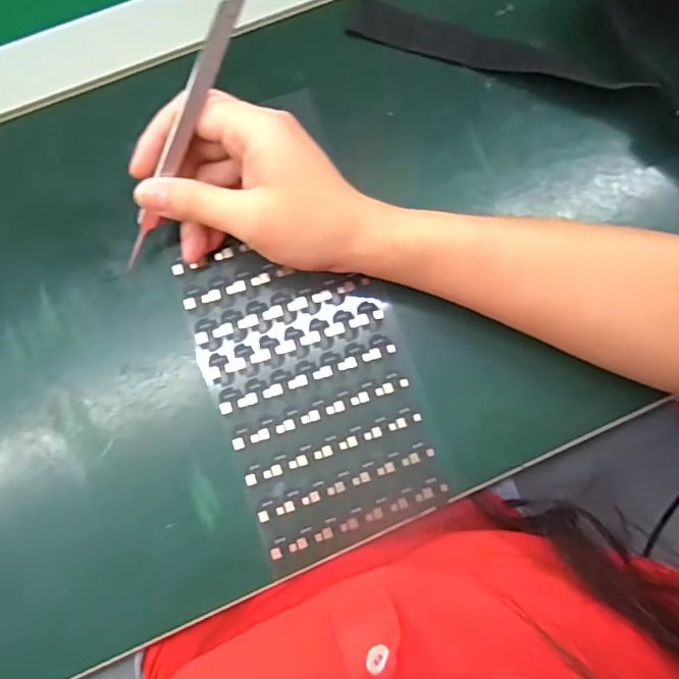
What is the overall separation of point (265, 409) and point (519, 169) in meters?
0.208

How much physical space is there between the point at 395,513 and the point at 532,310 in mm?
133

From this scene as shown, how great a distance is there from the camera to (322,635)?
0.890 ft

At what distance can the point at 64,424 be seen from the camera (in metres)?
0.319

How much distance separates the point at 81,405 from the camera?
321 millimetres

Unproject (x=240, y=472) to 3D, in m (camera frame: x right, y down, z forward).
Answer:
(-0.054, 0.073, 0.321)

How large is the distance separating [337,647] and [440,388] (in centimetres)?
14.3

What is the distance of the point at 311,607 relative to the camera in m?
0.294

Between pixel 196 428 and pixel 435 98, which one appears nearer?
pixel 196 428

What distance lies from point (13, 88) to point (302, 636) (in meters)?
0.336

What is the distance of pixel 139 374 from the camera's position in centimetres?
32.5

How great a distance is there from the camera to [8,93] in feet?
1.102

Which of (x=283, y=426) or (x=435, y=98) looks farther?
(x=435, y=98)

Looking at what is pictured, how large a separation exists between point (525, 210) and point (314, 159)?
0.473ft

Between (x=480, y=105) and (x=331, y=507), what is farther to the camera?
(x=480, y=105)

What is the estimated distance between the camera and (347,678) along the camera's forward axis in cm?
24.5

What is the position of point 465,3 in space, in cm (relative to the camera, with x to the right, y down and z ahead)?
(8.0, -21.4, 37.4)

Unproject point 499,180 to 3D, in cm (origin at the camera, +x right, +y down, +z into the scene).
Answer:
(9.6, -9.5, 35.2)

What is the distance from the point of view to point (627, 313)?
0.954 ft

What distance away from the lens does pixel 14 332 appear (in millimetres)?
324

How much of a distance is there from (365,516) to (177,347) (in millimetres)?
140
